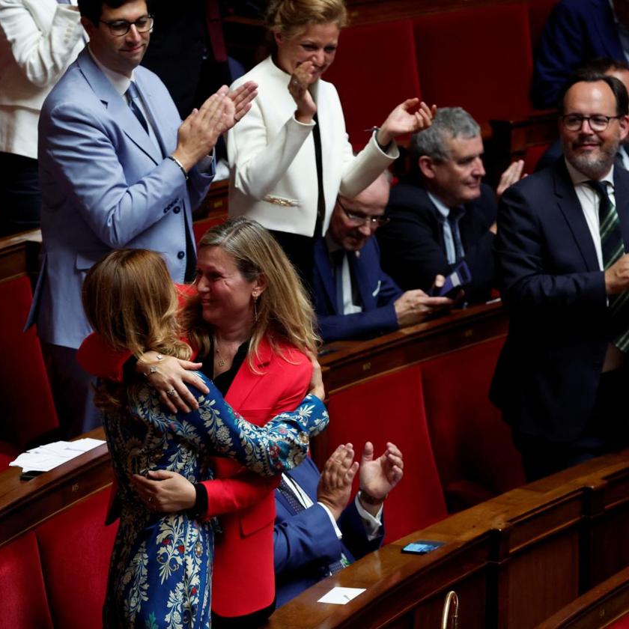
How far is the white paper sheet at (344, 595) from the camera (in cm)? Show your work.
Edge pixels: (317, 600), (365, 590)
True span parallel to the image plane ≈ 11.5 cm
Span in the image = √((365 − 317)² + (600 − 590)²) = 49 px
Focal length ≈ 6450 px
Distance = focal length × true span ÷ span in the image = 6450 × 11.5 ÷ 49 = 1513.8 cm
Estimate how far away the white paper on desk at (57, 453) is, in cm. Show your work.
Edge pixels: (22, 472), (105, 440)
True span parallel to the image plane ≈ 21.3 cm
Span in the image = √((105 − 22)² + (472 − 440)²) = 89 px
Distance = focal length × true span ÷ span in the image = 6450 × 21.3 ÷ 89 = 1543.7 cm
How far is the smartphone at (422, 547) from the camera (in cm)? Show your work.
Edge pixels: (402, 546), (440, 546)
True span parallel to the image plane ≈ 9.1 cm
Span in the image = 440 − 402 = 38 px
Distance = focal length × true span ÷ span in the image = 6450 × 9.1 ÷ 38 = 1544.6 cm
